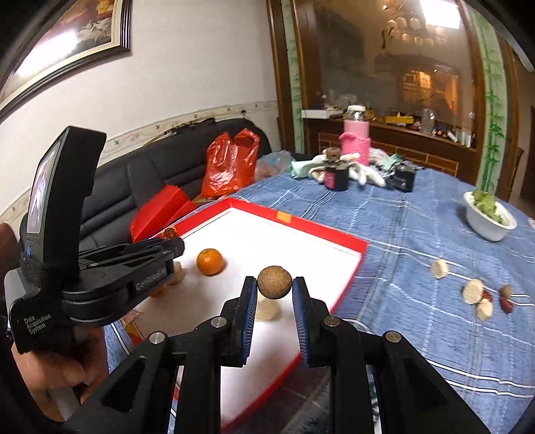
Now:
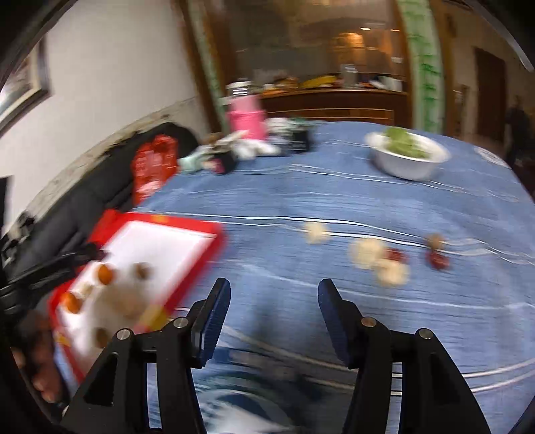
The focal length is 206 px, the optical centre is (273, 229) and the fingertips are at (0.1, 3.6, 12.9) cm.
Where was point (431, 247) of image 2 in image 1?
[503, 295]
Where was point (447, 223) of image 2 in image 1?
[511, 279]
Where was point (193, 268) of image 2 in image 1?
[351, 280]
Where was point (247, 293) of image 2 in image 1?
[398, 309]
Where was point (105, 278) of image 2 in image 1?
[216, 267]
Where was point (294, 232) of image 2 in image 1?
[419, 264]
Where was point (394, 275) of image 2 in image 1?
[487, 310]
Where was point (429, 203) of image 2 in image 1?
[500, 260]
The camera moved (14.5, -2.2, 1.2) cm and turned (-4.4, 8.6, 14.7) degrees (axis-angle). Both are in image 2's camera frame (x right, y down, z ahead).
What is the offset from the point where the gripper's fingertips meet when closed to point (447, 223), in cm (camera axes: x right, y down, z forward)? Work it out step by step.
In image 1: (511, 279)
Lens distortion: too large to triangulate
Estimated depth ~ 19.1 cm
Right of the camera ~ 22.1 cm
Down from the camera ~ -0.8 cm
From the fingertips = (right, down, depth) - fingertips = (22.1, -0.8, 19.1) - (0.1, 3.6, 12.9) = (22.0, -4.4, 6.2) cm
Between the fingers? no
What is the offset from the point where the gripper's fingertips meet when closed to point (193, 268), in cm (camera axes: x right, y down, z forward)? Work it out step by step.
In image 1: (351, 280)
Lens distortion: too large to triangulate
Estimated depth ~ 20.6 cm
Right of the camera ~ -8.5 cm
Down from the camera ~ 4.1 cm
From the fingertips = (right, down, depth) - fingertips = (-8.5, 4.1, 20.6) - (0.1, 3.6, 12.9) = (-8.6, 0.5, 7.7) cm
Between the fingers? no
